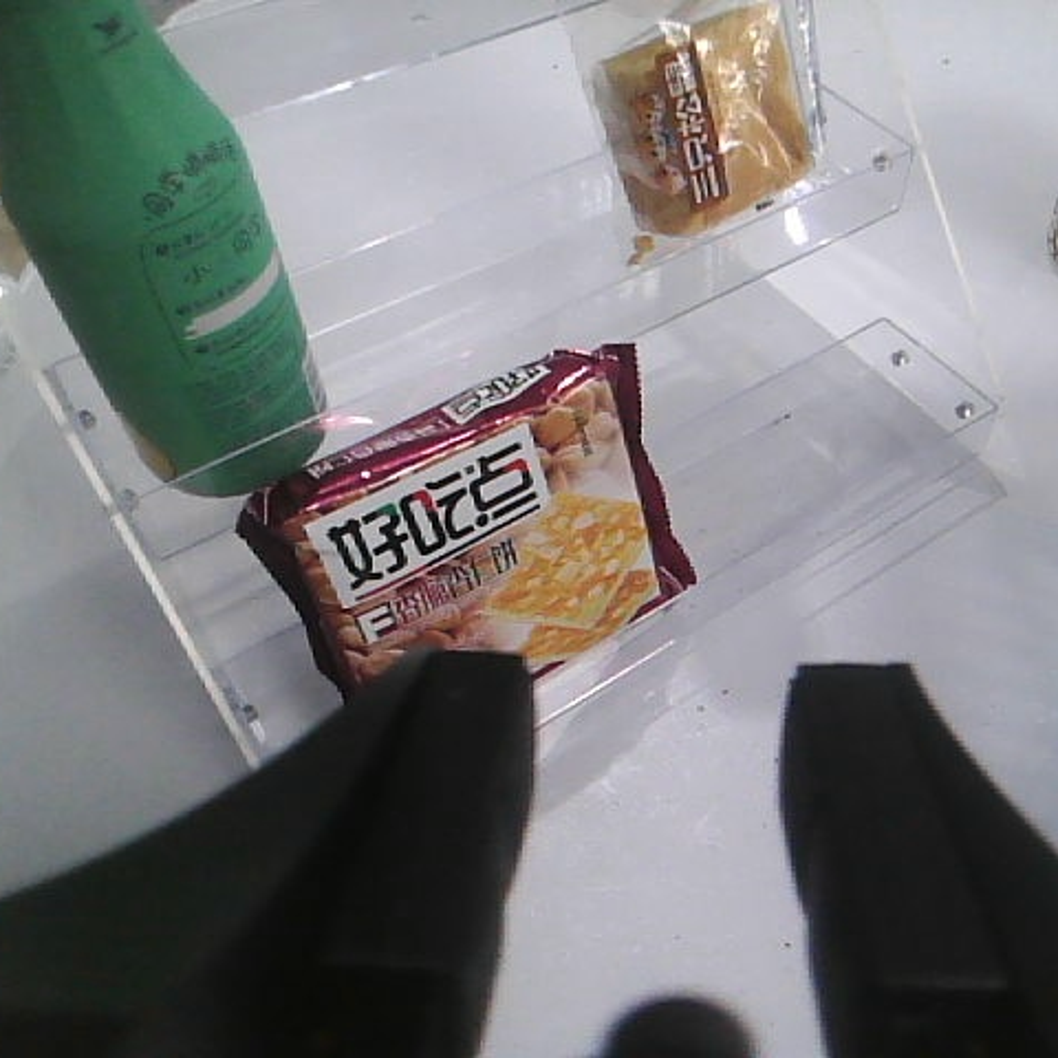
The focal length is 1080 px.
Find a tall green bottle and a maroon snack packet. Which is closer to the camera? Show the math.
Tall green bottle: pixel (131, 197), depth ≈ 28.7 cm
Maroon snack packet: pixel (499, 523), depth ≈ 37.6 cm
Depths: 28.7 < 37.6
Closer to the camera: tall green bottle
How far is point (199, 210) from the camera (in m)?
0.30
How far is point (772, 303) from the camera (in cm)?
59.6
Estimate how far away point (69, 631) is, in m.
0.46
